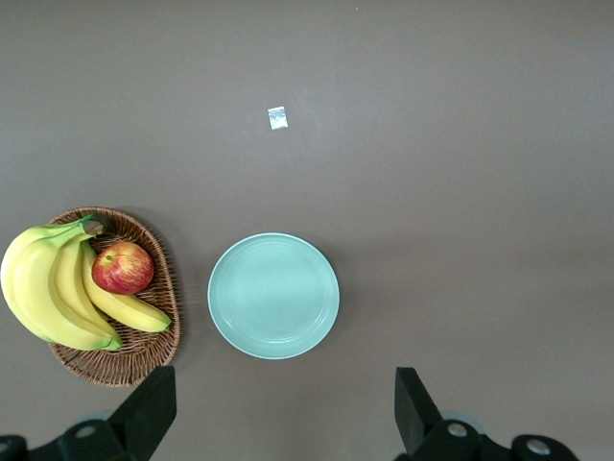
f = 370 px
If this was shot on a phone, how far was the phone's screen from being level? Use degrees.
9°
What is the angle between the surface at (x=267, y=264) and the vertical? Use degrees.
89°
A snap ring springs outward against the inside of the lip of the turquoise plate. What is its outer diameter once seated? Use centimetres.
18.6 centimeters
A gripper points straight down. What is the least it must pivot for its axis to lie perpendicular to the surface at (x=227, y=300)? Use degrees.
28°
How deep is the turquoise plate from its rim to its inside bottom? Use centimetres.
2.0 centimeters
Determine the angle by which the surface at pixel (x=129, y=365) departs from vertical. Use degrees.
64°
